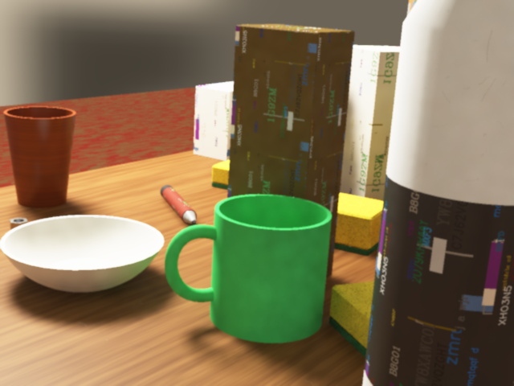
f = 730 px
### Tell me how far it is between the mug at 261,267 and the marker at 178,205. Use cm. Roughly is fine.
29cm.

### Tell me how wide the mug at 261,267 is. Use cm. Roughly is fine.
12cm.

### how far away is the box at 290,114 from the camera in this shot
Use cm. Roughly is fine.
57cm.

